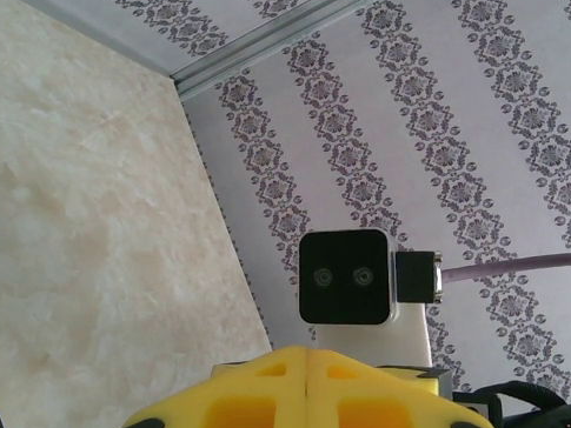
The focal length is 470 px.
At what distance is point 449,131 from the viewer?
0.686 metres

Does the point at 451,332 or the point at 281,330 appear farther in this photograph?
the point at 281,330

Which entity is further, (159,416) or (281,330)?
(281,330)

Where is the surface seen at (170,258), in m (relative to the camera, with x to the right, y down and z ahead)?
(-0.130, 0.049, 0.529)

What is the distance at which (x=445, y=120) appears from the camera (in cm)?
68.8

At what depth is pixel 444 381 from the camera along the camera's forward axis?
0.145 meters

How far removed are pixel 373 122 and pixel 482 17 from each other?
0.732 feet

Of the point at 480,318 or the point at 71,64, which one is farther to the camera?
the point at 480,318

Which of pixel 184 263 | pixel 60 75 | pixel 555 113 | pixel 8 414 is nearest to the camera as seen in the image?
pixel 8 414

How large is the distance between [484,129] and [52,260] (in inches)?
23.11

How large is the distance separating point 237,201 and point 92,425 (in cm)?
47.9

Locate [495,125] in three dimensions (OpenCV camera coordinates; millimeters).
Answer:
(309, -131, 666)

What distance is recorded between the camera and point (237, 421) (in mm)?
75

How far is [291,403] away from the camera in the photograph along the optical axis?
2.75 inches

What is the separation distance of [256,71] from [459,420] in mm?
771

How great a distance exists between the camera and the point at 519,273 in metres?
0.654

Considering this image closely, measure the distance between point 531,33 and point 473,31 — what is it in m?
0.081

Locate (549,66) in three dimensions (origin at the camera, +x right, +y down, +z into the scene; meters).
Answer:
(0.381, -0.213, 0.644)

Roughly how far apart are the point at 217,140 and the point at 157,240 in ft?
1.057

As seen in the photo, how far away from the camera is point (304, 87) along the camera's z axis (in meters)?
0.757

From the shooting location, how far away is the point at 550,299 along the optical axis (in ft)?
2.104

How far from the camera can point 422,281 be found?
0.644ft

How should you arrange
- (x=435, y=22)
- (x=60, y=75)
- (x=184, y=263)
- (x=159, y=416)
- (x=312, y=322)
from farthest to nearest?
1. (x=435, y=22)
2. (x=184, y=263)
3. (x=60, y=75)
4. (x=312, y=322)
5. (x=159, y=416)
